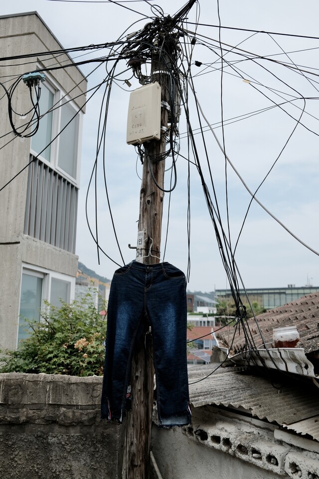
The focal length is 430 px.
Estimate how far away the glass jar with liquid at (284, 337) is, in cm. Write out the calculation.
Edges: (272, 337), (299, 337)
Physical size ~ 26.8 cm
Size in pixels = 299 - 272 = 27 px
Distance = focal length * physical size / size in pixels = 430 * 26.8 / 27 = 426.8 cm
